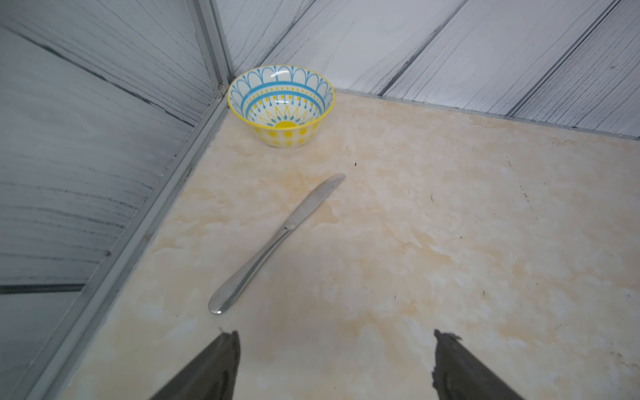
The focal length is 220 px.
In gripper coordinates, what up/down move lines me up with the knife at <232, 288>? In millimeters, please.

down by 51 mm

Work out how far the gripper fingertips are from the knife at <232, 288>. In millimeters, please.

124 mm

